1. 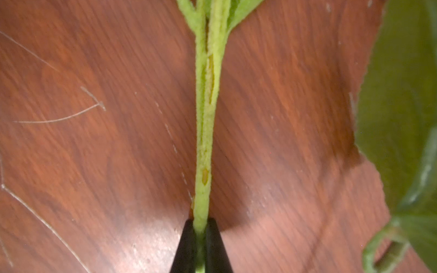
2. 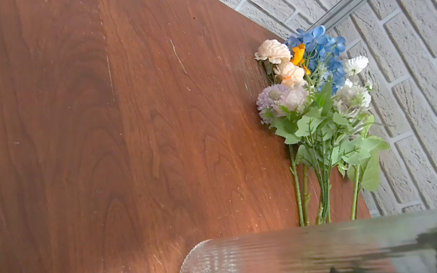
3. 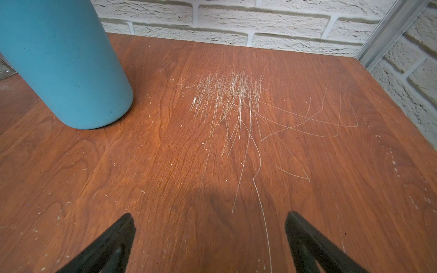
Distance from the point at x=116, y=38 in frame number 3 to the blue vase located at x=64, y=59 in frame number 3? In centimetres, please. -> approx. 26.8 cm
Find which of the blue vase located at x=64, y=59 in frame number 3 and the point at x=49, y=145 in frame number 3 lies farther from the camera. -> the point at x=49, y=145 in frame number 3
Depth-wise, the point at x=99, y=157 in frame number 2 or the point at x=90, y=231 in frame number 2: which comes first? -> the point at x=90, y=231 in frame number 2
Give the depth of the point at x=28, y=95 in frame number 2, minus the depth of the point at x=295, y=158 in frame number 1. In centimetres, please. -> 8.3 cm
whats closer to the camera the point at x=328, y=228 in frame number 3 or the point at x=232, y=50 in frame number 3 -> the point at x=328, y=228 in frame number 3
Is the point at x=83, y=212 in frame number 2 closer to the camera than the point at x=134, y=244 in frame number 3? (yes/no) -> no
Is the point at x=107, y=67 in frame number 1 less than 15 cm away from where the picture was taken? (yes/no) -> yes
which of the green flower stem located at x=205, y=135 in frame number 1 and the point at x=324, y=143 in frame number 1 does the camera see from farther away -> the point at x=324, y=143 in frame number 1
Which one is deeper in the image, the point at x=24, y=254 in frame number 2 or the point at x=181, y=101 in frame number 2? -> the point at x=181, y=101 in frame number 2
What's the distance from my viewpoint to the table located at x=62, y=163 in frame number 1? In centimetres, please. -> approx. 8.6 cm
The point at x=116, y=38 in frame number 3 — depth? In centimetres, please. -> approx. 36.4 cm
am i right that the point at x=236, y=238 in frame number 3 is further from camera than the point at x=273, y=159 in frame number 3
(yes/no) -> no
